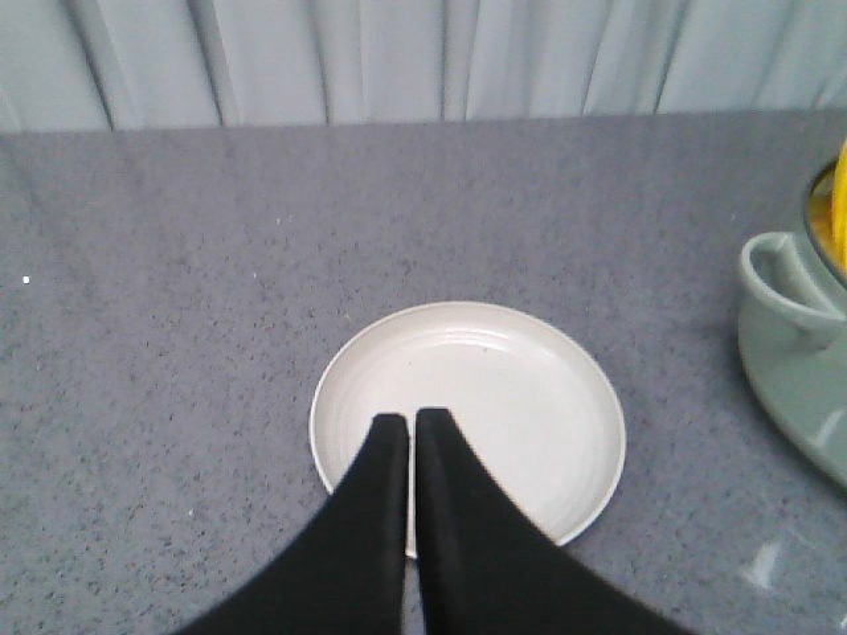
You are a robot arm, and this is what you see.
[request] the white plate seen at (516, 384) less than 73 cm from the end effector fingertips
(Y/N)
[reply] Y
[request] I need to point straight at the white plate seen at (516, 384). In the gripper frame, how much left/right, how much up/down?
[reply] 8.3 cm right, 15.8 cm down
